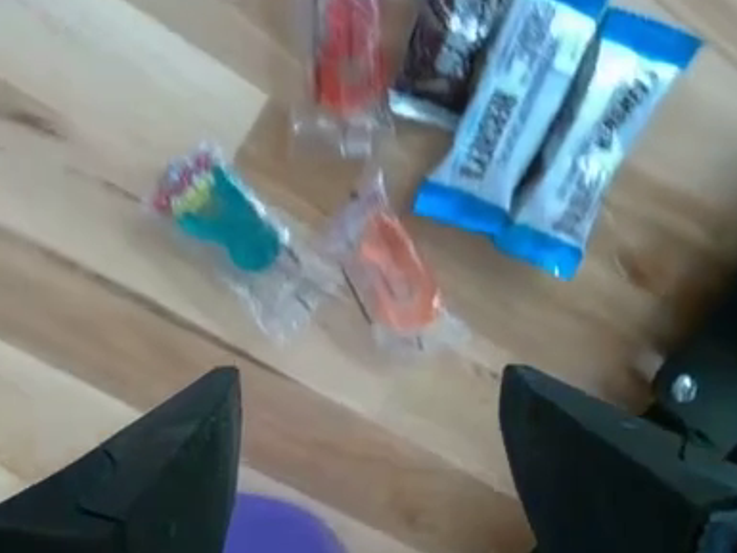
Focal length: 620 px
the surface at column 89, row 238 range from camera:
22.2 cm.
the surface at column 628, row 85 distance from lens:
21.6 cm.
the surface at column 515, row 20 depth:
21.1 cm.
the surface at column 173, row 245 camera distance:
22.8 cm.
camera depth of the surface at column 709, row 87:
24.0 cm.
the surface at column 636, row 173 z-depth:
24.6 cm.
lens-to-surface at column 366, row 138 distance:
22.4 cm.
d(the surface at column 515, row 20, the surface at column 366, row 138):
6.3 cm.
